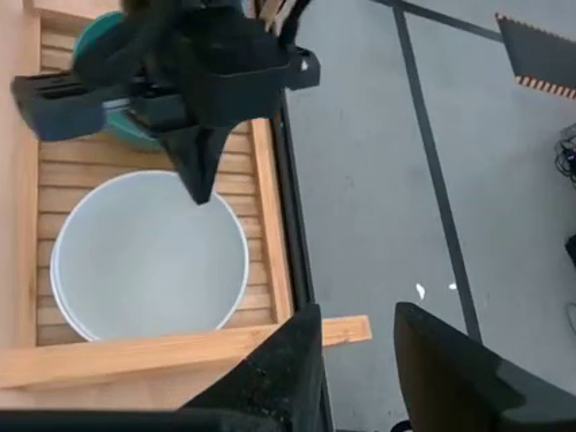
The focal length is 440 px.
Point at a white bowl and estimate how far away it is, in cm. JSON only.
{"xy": [151, 250], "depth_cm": 40.7}
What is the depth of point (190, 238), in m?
0.408
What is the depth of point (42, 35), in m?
0.455
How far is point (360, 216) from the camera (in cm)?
165.8
